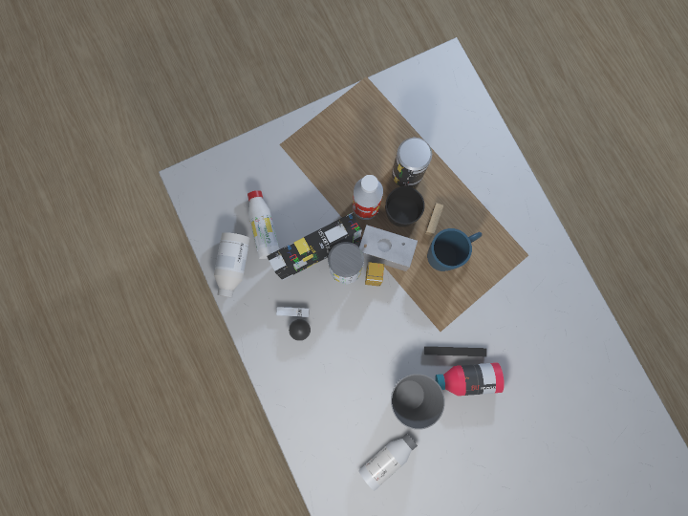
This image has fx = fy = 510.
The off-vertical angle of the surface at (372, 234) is 90°.
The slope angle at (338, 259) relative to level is 0°.
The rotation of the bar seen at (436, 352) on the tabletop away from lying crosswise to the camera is 2°.
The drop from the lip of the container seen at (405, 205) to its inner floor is 45 mm.
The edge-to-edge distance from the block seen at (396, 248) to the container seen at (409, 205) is 26 mm.
